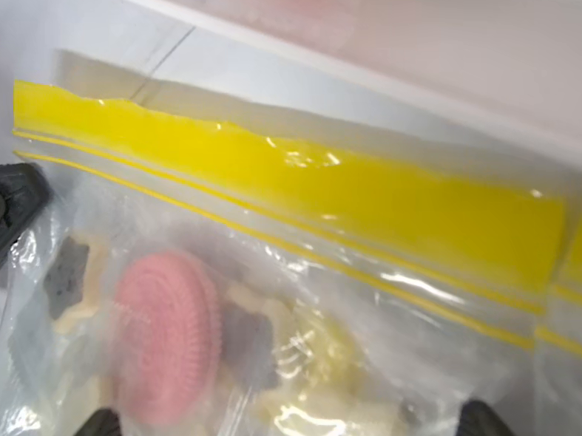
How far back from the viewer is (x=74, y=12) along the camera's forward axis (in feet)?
0.55

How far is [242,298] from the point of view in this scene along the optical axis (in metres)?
0.13

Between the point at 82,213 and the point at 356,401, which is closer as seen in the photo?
the point at 356,401

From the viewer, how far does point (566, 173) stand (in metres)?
0.08

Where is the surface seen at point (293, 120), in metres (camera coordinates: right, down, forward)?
(0.000, -0.022, 0.115)

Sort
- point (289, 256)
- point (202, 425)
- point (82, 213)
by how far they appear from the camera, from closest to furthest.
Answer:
point (289, 256) < point (202, 425) < point (82, 213)

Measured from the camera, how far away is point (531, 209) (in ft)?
0.28

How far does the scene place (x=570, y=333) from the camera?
0.09 metres

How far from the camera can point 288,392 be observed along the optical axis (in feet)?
0.40

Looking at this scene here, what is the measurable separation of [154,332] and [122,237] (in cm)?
3.1

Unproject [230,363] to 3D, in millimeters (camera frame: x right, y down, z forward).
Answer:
(-16, 34, 132)

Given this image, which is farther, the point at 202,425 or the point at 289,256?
the point at 202,425

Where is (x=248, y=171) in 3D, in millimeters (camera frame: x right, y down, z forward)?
(-11, -11, 122)

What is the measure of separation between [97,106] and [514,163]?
12.6 cm

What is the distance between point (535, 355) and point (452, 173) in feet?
0.11

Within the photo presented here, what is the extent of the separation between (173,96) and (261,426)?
86 millimetres

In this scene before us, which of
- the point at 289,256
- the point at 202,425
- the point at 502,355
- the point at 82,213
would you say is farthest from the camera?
the point at 82,213

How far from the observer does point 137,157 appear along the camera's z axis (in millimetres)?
147

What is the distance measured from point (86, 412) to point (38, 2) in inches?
5.54

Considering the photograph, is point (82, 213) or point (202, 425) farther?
point (82, 213)

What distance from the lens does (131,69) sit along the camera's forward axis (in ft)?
0.50

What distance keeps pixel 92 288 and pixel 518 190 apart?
138 mm

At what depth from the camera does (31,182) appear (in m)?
0.17
